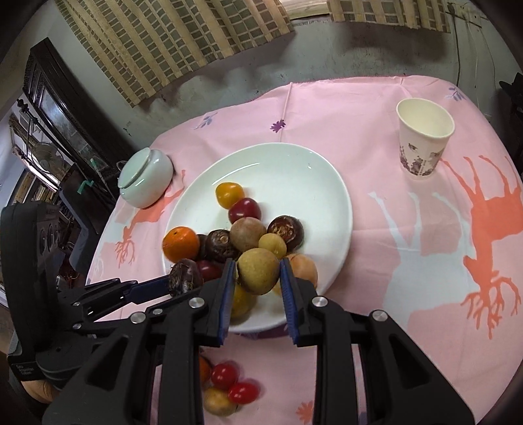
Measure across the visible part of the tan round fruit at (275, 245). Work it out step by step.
True span: about 2.8 cm
Edge pixels: (261, 236), (286, 252)
Apparent span = sqrt((286 - 261)^2 + (252 - 236)^2) = 30 px
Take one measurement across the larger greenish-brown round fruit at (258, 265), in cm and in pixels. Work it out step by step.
True span: about 2.9 cm
Edge pixels: (258, 247), (258, 295)
Apparent span = 295 - 247 = 48 px
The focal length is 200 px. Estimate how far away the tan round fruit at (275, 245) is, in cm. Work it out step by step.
Distance from the camera = focal length * true span / apparent span = 200 * 2.8 / 30 = 18.7 cm
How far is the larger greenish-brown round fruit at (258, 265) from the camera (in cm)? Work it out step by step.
Distance from the camera = focal length * true span / apparent span = 200 * 2.9 / 48 = 12.1 cm
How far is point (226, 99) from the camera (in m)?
0.89
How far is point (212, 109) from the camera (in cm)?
94.2
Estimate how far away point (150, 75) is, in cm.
68.1
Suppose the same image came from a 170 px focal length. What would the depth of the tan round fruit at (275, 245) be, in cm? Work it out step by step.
Distance from the camera = focal length * true span / apparent span = 170 * 2.8 / 30 = 15.9 cm
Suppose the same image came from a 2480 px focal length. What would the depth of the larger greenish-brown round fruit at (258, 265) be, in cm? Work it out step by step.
Distance from the camera = focal length * true span / apparent span = 2480 * 2.9 / 48 = 149.8 cm
